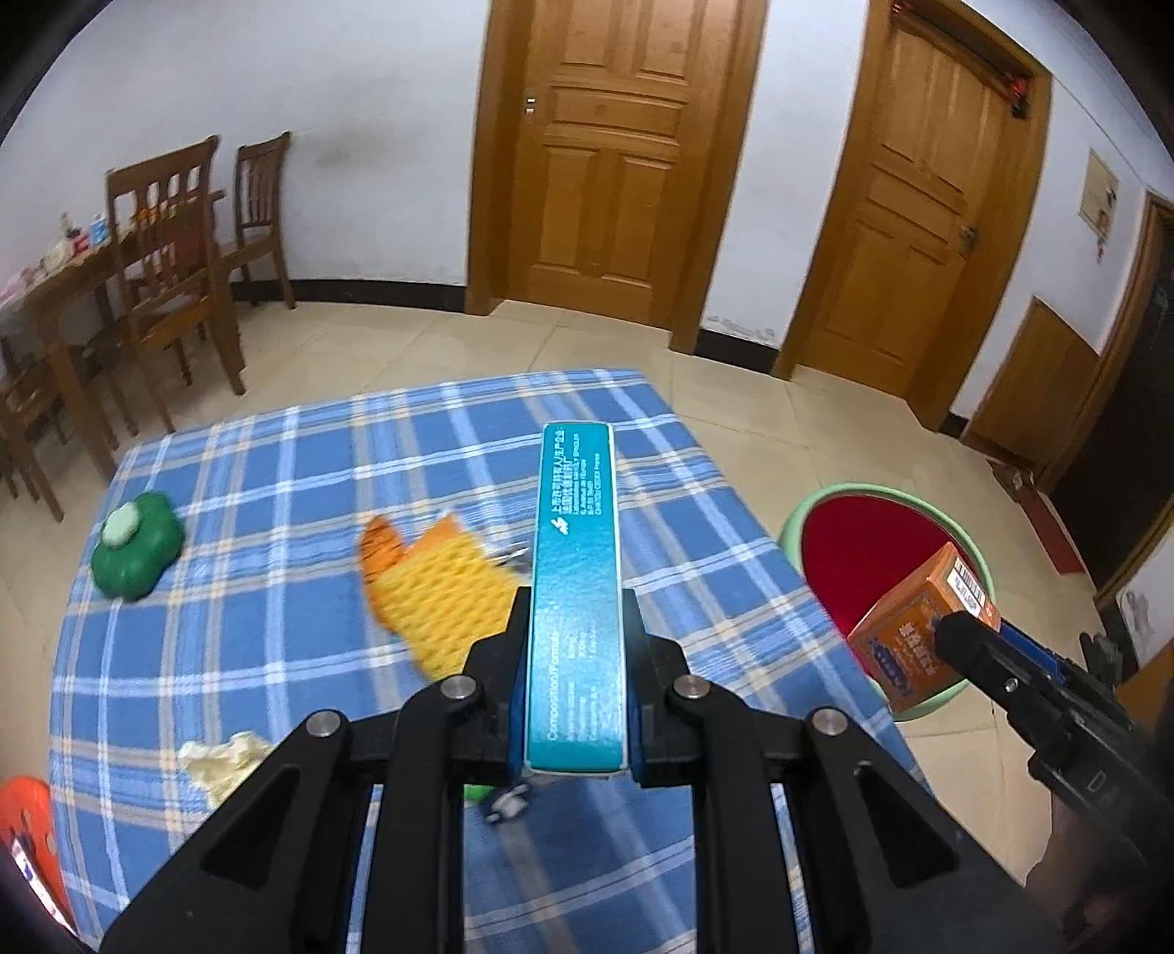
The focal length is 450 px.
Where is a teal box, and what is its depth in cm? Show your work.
Position in the image: (576, 588)
Edge pixels: (531, 598), (622, 598)
Size in the image = 622 - 531 = 91 px
Real size: about 1.8 cm
Depth = focal length * real size / size in the image = 450 * 1.8 / 91 = 8.9 cm
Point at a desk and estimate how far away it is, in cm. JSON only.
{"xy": [293, 514], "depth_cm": 27.1}
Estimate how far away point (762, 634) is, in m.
0.25
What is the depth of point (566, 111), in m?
1.33
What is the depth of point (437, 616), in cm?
17.1
